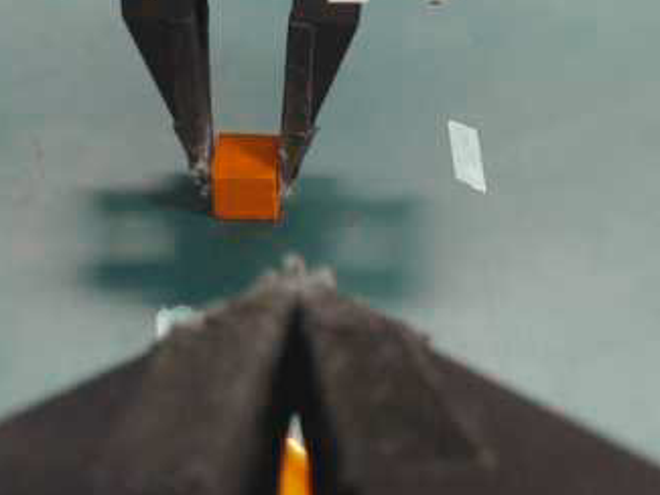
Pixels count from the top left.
How far away from the viewer does point (3, 232) sit? Use inches. Answer in JSON. Answer: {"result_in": 18.9}
whats closer to the camera point (92, 106) or point (15, 295)
Answer in JSON. Answer: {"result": "point (15, 295)"}
Depth estimate for point (466, 242), please. Use inches. Answer in JSON. Answer: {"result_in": 19.0}
Point (330, 256) is how far from the camera? Use inches. Answer in JSON. Answer: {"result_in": 18.7}
